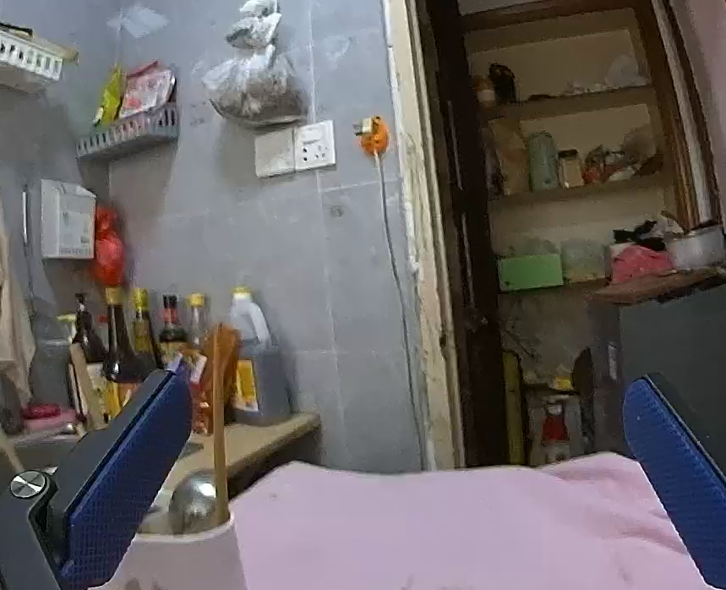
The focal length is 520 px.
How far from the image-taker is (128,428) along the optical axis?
9.3 cm

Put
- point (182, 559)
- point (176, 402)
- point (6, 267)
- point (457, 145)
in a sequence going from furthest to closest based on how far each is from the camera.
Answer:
point (457, 145)
point (6, 267)
point (182, 559)
point (176, 402)

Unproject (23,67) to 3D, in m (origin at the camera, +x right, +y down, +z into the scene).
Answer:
(-0.677, -0.411, 0.784)

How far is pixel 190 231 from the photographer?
1.07 meters

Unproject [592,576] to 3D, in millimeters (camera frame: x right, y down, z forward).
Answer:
(167, 221, 326)

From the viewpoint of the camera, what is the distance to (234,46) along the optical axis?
3.017ft

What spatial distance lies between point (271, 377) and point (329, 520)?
18.02 inches

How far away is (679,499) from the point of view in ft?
0.27

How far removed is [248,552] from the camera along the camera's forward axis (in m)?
0.44

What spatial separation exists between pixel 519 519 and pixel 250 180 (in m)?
0.80

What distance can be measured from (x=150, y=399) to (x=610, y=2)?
2.35m

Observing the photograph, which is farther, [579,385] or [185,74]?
[579,385]

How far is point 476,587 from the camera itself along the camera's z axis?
35.5cm

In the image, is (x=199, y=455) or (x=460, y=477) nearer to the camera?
(x=460, y=477)

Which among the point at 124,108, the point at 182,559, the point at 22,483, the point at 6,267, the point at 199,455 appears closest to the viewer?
the point at 22,483

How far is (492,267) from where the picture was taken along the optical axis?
1.71m

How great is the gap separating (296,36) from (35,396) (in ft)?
3.01

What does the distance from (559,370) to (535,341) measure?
158 millimetres

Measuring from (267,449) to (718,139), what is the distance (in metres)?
1.70

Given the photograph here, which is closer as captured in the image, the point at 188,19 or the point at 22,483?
the point at 22,483

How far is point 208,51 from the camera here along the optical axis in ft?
3.41

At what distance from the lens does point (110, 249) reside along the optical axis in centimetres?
106.8

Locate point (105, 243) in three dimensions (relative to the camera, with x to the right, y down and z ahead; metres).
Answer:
(-0.581, -0.100, 1.065)
